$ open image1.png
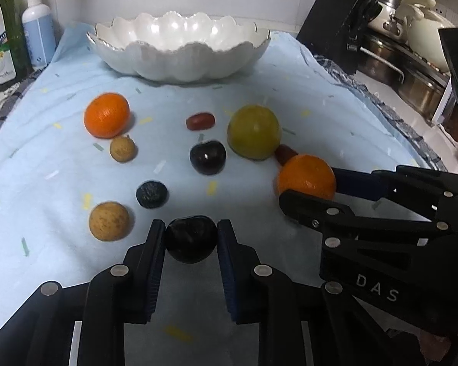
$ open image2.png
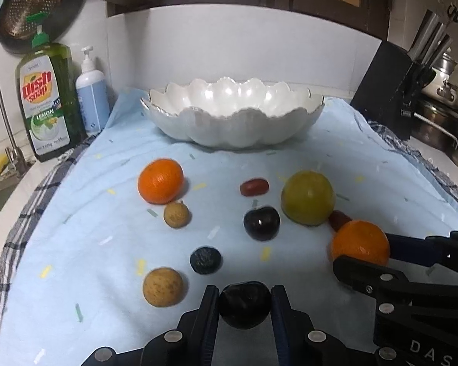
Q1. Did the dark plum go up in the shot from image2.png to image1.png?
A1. Yes

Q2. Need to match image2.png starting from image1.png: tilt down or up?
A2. Up

